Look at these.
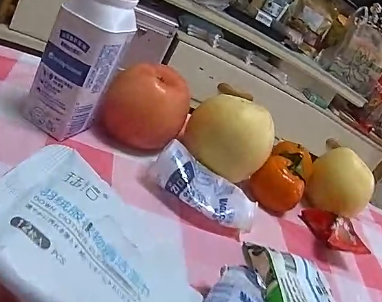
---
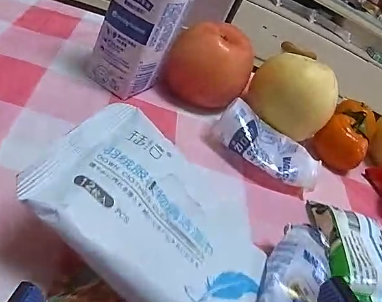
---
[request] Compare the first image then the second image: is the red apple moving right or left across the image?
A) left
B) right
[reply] B
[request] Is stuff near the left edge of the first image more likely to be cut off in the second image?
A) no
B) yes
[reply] A
